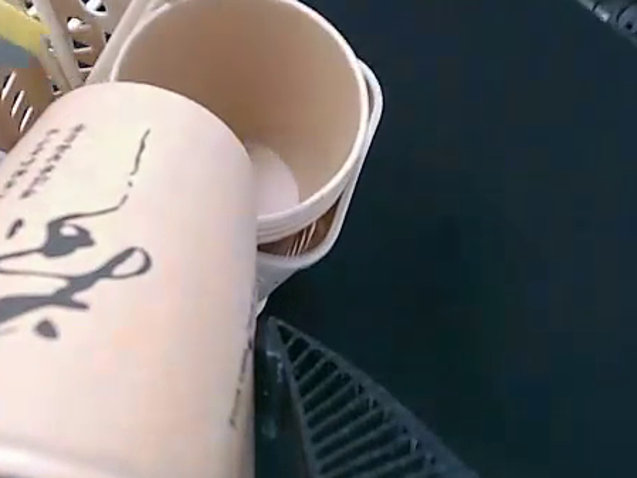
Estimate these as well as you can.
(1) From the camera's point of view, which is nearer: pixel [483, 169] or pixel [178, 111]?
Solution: Pixel [178, 111].
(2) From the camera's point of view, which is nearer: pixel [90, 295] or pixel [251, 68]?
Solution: Pixel [90, 295].
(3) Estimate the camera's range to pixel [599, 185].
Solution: 423 mm.
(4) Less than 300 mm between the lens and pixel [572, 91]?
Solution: Nope.
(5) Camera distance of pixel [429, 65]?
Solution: 414 mm.
